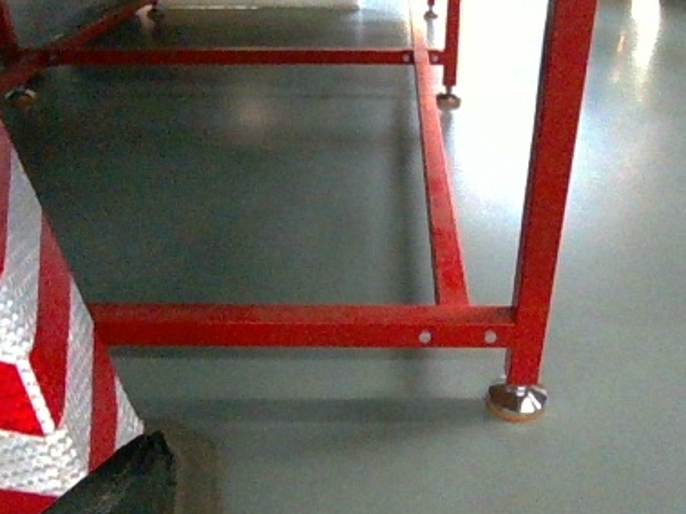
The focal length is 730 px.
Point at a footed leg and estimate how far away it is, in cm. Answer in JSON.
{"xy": [518, 400], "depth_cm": 95.2}
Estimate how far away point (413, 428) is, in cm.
94.5
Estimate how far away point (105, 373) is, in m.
0.72
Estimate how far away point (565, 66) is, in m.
0.72
